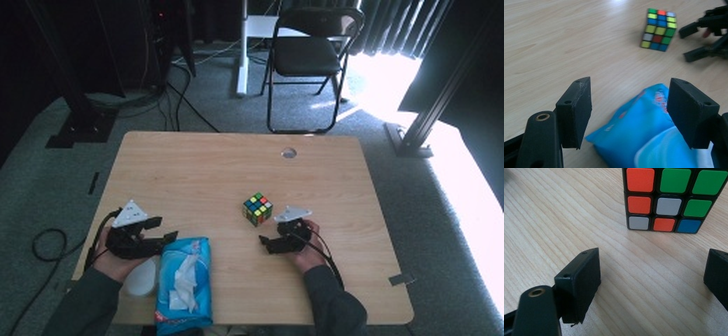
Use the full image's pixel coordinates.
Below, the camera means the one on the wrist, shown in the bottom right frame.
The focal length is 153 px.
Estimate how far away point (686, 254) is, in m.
0.113
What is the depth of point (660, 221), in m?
0.110
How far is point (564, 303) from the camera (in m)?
0.060
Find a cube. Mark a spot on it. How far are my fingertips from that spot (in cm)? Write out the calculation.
Where the fingertips would meet: at (649, 260), depth ~ 11.2 cm
Cube: at (675, 199), depth ~ 9.2 cm
Ahead = object depth - fingertip depth = 9.2 - 11.2 = -2.0 cm
Right of the fingertips ~ 1.4 cm
Down from the fingertips ~ -3.8 cm
Distance = sqrt(ahead**2 + right**2 + down**2) = sqrt((-2.0)**2 + 1.4**2 + (-3.8)**2) = 4.5 cm
